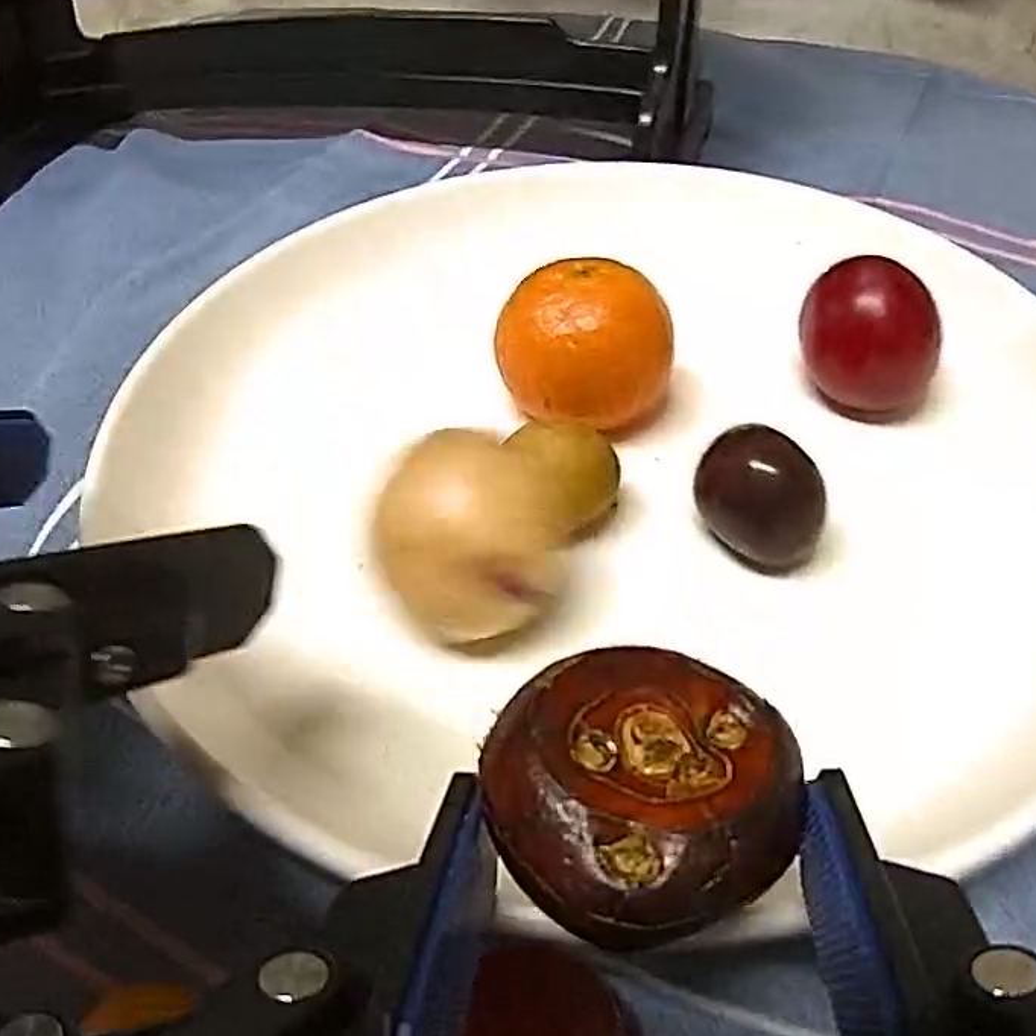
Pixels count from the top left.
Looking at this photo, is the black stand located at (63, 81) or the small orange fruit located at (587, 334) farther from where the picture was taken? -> black stand
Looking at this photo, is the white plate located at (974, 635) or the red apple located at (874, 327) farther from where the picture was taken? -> red apple
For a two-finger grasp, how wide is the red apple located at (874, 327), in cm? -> 3.7
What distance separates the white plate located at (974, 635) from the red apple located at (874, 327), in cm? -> 8.4
